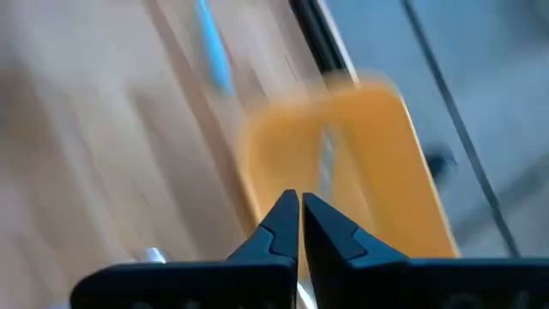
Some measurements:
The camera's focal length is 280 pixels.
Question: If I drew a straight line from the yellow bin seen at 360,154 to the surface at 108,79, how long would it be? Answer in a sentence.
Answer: The yellow bin seen at 360,154 and the surface at 108,79 sit about 23.1cm from each other.

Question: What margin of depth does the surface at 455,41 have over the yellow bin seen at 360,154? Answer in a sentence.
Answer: Seen from the camera, the surface at 455,41 lies further off than the yellow bin seen at 360,154 by about 138.6cm.

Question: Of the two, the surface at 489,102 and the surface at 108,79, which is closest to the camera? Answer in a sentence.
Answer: Of the surface at 489,102 and the surface at 108,79, the one in front from the camera's view is the surface at 108,79.

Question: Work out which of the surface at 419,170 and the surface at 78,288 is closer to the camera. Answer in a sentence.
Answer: Of the surface at 419,170 and the surface at 78,288, the lower depth value goes to the surface at 78,288.

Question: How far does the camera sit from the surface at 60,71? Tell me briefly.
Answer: The surface at 60,71 lies at roughly 21.7cm from the camera.

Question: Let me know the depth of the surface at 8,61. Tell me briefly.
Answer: The depth of the surface at 8,61 is 20.7cm.

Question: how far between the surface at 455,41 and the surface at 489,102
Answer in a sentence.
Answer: The surface at 455,41 and the surface at 489,102 sit about 42.3cm from each other.

